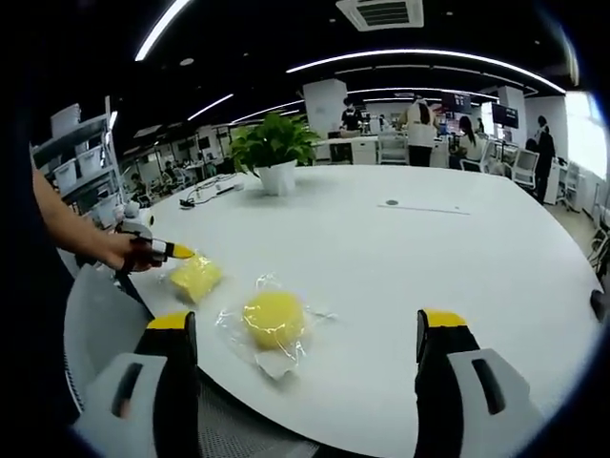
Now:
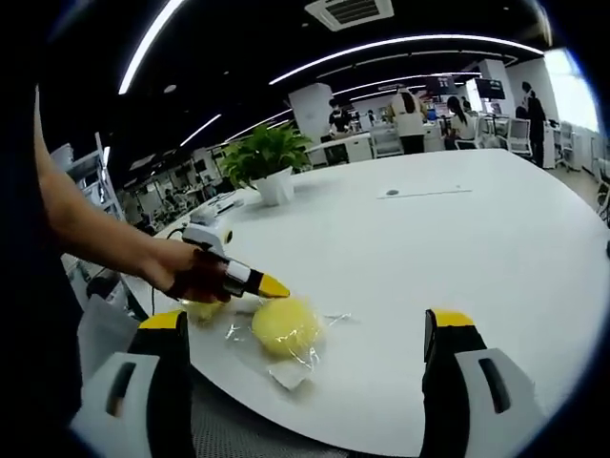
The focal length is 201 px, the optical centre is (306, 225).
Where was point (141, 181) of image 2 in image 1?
[143, 150]
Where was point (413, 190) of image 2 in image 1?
[412, 203]
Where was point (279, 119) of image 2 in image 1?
[290, 108]
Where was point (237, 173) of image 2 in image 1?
[242, 157]
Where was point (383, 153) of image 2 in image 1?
[388, 158]
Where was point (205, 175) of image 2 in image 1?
[207, 152]
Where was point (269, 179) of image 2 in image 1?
[272, 169]
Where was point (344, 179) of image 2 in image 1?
[347, 180]
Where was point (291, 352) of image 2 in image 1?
[278, 344]
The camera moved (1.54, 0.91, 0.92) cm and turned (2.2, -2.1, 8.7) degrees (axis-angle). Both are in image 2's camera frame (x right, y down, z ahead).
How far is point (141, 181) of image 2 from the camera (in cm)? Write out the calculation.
Same point in image 1: (143, 150)
Lens distortion: too large to triangulate
Estimated depth ≈ 472.0 cm
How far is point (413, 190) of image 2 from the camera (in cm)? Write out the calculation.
Same point in image 1: (412, 203)
Lens distortion: too large to triangulate
Estimated depth ≈ 53.2 cm
